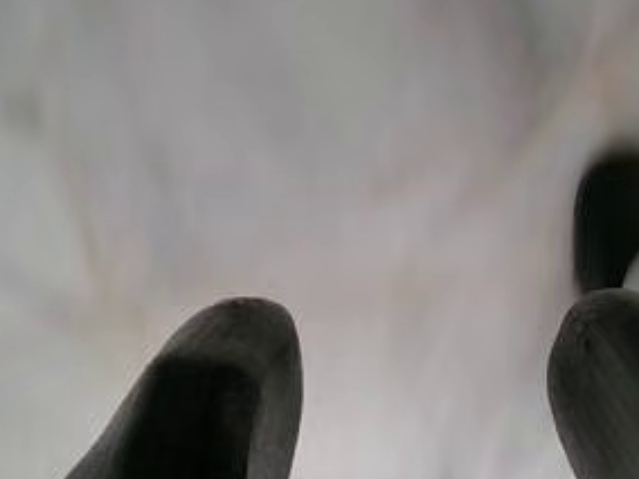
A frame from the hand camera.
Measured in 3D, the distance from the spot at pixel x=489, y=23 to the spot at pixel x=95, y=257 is 13.3 inches.
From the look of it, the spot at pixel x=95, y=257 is 27.8 inches from the camera.
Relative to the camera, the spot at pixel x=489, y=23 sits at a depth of 24.5 inches.
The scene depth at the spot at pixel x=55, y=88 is 27.5 inches.
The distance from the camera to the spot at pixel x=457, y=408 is 25.6 inches.
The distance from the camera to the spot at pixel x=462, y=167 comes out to 25.0 inches.
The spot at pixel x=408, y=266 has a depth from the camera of 25.6 inches.
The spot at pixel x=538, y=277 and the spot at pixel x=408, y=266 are 3.6 inches apart.
